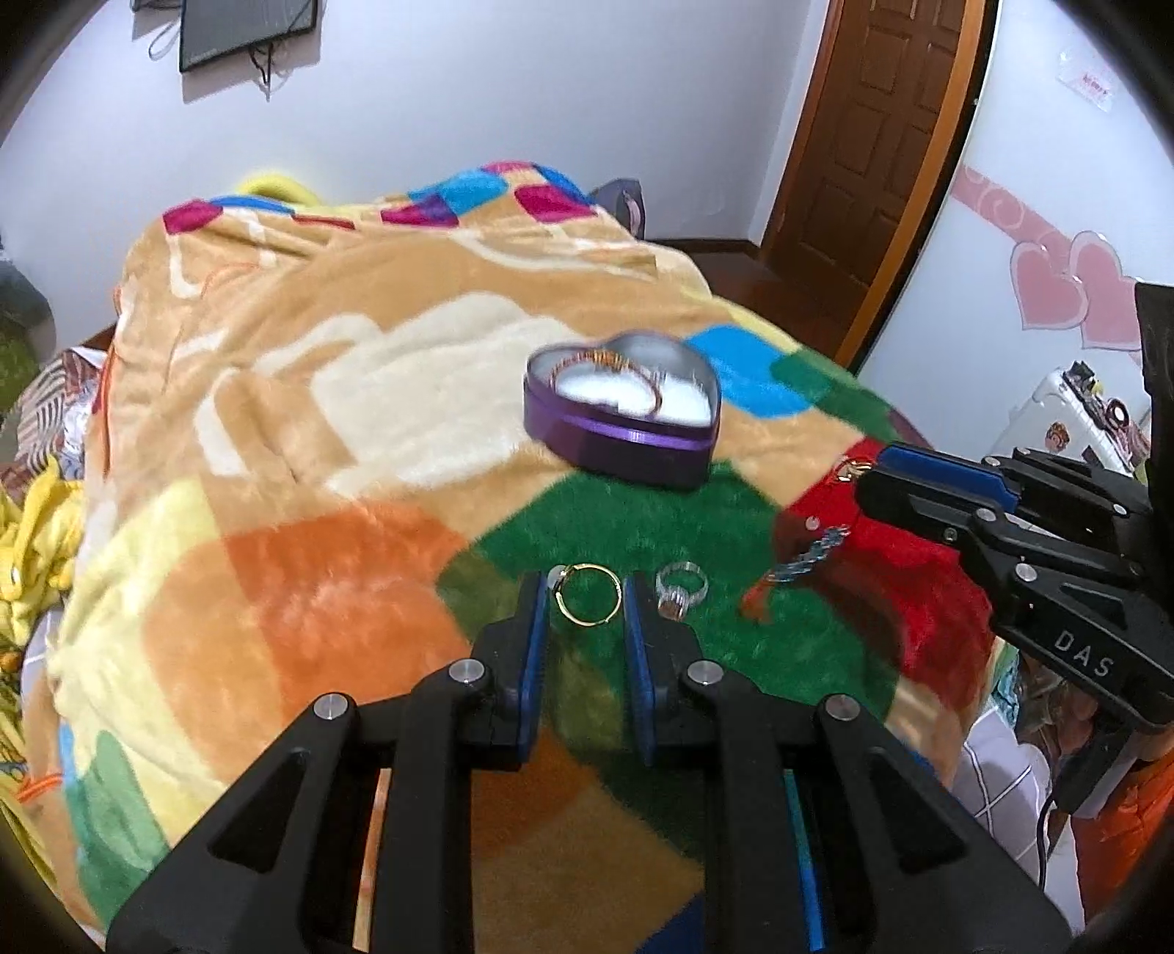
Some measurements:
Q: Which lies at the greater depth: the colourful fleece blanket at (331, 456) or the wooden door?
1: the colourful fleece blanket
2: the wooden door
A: 2
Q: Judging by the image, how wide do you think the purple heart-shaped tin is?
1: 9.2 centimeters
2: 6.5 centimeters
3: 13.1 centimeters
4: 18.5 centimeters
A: 1
